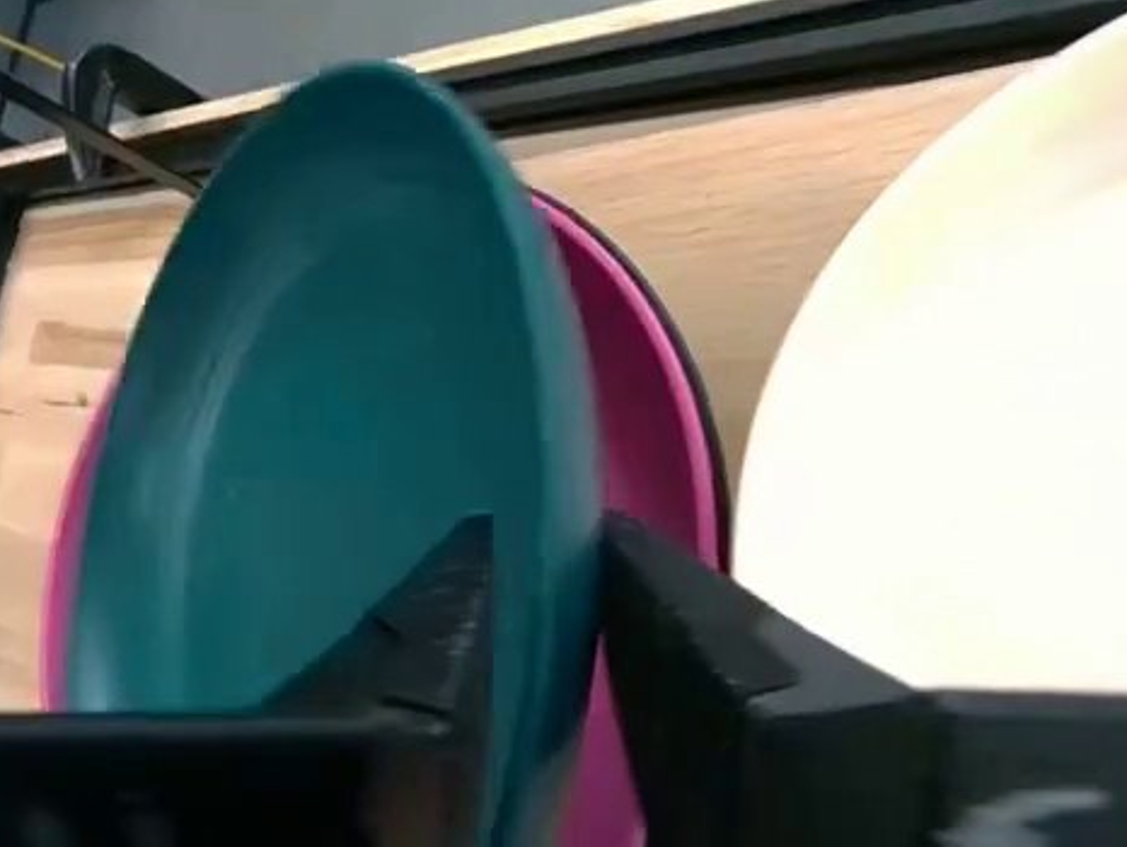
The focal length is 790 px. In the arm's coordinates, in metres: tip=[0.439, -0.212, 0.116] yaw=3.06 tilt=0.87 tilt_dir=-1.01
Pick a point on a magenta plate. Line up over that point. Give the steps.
Magenta plate: at (649, 436)
Spot straight below the gripper: (741, 590)
Gap right in the image ≈ -0.006 m
Gap up in the image ≈ 0.029 m
Image right, in the arm's axes = (cos(yaw), sin(yaw)) = (cos(3.06), sin(3.06)) = (-0.997, 0.082)
Image up, in the arm's axes = (-sin(yaw), cos(yaw)) = (-0.082, -0.997)
Move = gap right * image right + gap up * image up = -0.006 * (-0.997, 0.082) + 0.029 * (-0.082, -0.997) = (0.004, -0.029) m
New position = tip + move = (0.439, -0.212) + (0.004, -0.029) = (0.443, -0.241) m
Distance to move = sqrt(0.004^2 + (-0.029)^2) = 0.029 m
Already lined up (within 0.02 m)? 0.029 >= 0.02, so no
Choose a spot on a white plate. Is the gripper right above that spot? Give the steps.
White plate: at (987, 388)
Spot straight below the gripper: (741, 590)
Gap right in the image ≈ 0.053 m
Gap up in the image ≈ 0.031 m
Image right, in the arm's axes = (cos(yaw), sin(yaw)) = (cos(3.06), sin(3.06)) = (-0.997, 0.082)
Image up, in the arm's axes = (-sin(yaw), cos(yaw)) = (-0.082, -0.997)
Move = gap right * image right + gap up * image up = 0.053 * (-0.997, 0.082) + 0.031 * (-0.082, -0.997) = (-0.055, -0.027) m
New position = tip + move = (0.439, -0.212) + (-0.055, -0.027) = (0.384, -0.239) m
Distance to move = sqrt((-0.055)^2 + (-0.027)^2) = 0.061 m
Lined up (within 0.02 m)? 0.061 >= 0.02, so no
